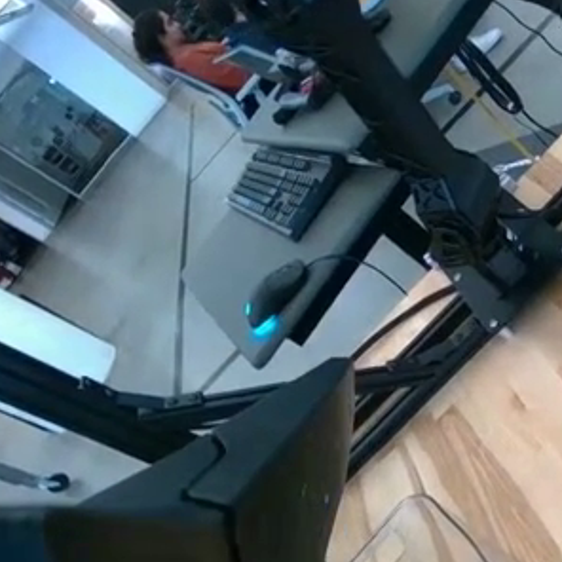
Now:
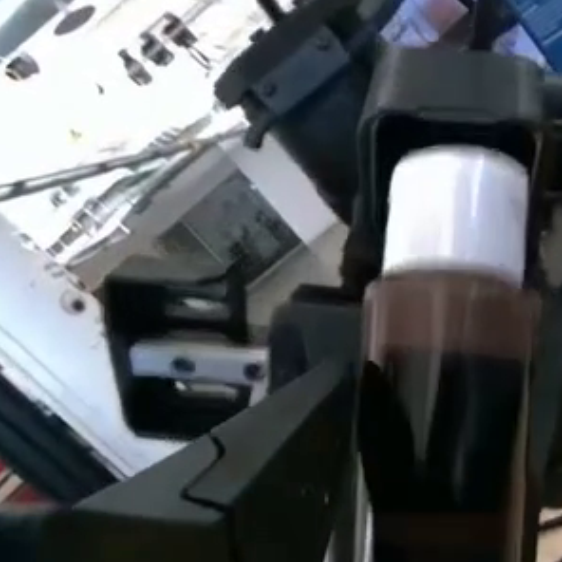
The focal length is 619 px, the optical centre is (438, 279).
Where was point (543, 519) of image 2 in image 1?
[403, 310]
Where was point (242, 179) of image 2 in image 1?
[36, 72]
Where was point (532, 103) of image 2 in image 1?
moved
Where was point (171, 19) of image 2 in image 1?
out of view
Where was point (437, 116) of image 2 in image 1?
moved
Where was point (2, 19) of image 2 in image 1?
out of view
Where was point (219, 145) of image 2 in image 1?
out of view
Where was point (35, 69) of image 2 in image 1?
out of view
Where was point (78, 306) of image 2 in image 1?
out of view
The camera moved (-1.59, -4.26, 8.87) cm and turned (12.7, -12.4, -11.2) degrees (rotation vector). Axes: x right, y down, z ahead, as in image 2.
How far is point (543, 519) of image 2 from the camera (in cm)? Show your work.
In image 1: (403, 310)
Lens distortion: small
With the camera's turn undone = (403, 310) rotated by (-12.7, 12.4, 11.2) degrees = (519, 458)
Parallax in y = 458 - 519 = -61 px
Pixels from centre = 458 - 279 = 179 px
Depth = (focal length * move down - pixels from centre * move ahead) / parallax = (619 * (-4.26) - 179 * 8.87) / (-61) = (-2636.94 - 1587.73) / (-61) = -4224.67 / (-61) = 69.3 cm
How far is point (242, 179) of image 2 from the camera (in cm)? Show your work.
In image 1: (36, 72)
Lens distortion: small
With the camera's turn undone = (36, 72) rotated by (-12.7, 12.4, 11.2) degrees = (247, 178)
Parallax in x = 247 - 242 = 5 px, too small to triangulate
Depth by eye ~ 426.0 cm
